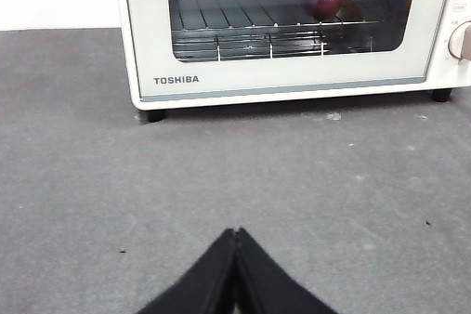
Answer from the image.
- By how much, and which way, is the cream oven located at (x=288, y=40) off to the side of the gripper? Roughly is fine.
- 0.05m right
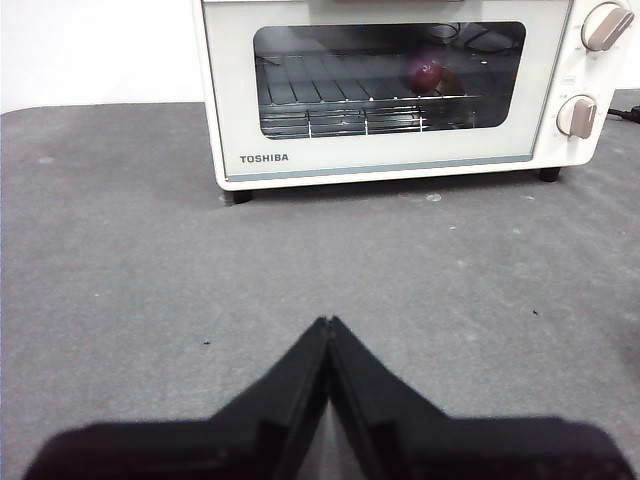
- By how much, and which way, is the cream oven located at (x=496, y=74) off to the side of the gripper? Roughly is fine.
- 0.14m right
